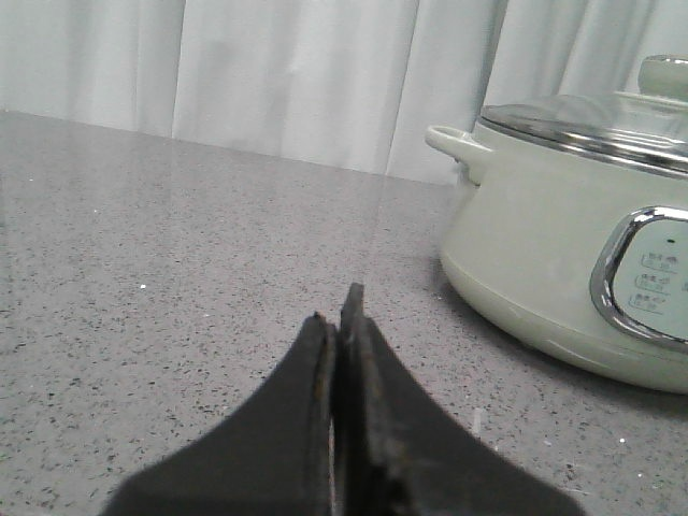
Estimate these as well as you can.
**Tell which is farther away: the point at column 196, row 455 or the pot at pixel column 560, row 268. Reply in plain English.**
the pot at pixel column 560, row 268

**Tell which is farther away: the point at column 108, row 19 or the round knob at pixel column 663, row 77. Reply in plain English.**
the point at column 108, row 19

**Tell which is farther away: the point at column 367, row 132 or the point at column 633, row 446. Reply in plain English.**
the point at column 367, row 132

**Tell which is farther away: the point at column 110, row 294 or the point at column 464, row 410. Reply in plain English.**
the point at column 110, row 294

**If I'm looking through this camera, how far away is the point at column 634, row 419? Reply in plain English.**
Somewhere near 286 millimeters.

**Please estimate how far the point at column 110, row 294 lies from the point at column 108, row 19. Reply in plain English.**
About 533 millimeters, straight-line.

